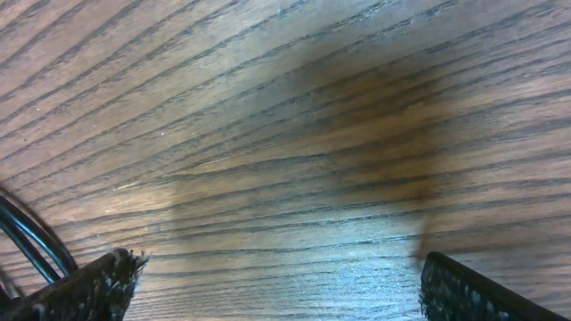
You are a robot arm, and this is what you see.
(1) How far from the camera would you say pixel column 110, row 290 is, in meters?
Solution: 0.080
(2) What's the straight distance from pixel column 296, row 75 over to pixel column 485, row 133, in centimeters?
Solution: 6.0
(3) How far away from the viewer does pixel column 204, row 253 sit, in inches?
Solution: 4.9
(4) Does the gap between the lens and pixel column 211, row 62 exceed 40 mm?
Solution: yes
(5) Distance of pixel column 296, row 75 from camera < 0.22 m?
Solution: yes
